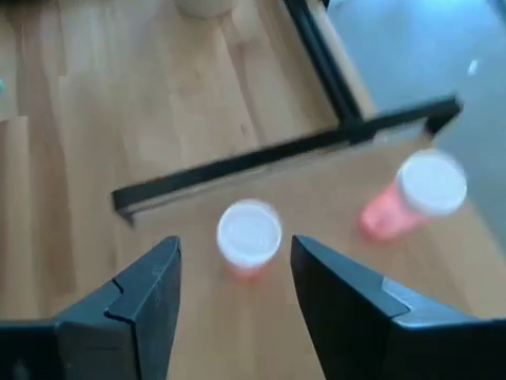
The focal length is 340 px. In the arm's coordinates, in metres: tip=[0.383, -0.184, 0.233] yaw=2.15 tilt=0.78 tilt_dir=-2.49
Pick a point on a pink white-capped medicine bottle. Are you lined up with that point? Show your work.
Pink white-capped medicine bottle: pixel (424, 195)
Where the gripper would land, going straight down: (240, 267)
Offset right in the picture ≈ 0.077 m
Offset up in the picture ≈ 0.028 m
Picture right, in the arm's axes = (cos(yaw), sin(yaw)) = (cos(2.15), sin(2.15)) = (-0.547, 0.837)
Picture up, in the arm's axes = (-sin(yaw), cos(yaw)) = (-0.837, -0.547)
Move = offset right * picture right + offset up * picture up = 0.077 * (-0.547, 0.837) + 0.028 * (-0.837, -0.547) = (-0.066, 0.049) m
New position = tip + move = (0.383, -0.184) + (-0.066, 0.049) = (0.317, -0.135) m
Distance to move = sqrt((-0.066)^2 + 0.049^2) = 0.082 m
Lined up (within 0.02 m)? 0.082 >= 0.02, so no
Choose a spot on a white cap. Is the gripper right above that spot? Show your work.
White cap: pixel (430, 174)
Where the gripper would land, going straight down: (240, 267)
Offset right in the picture ≈ 0.082 m
Offset up in the picture ≈ 0.037 m
Picture right, in the arm's axes = (cos(yaw), sin(yaw)) = (cos(2.15), sin(2.15)) = (-0.547, 0.837)
Picture up, in the arm's axes = (-sin(yaw), cos(yaw)) = (-0.837, -0.547)
Move = offset right * picture right + offset up * picture up = 0.082 * (-0.547, 0.837) + 0.037 * (-0.837, -0.547) = (-0.076, 0.048) m
New position = tip + move = (0.383, -0.184) + (-0.076, 0.048) = (0.307, -0.136) m
Distance to move = sqrt((-0.076)^2 + 0.048^2) = 0.090 m
Lined up (within 0.02 m)? 0.090 >= 0.02, so no
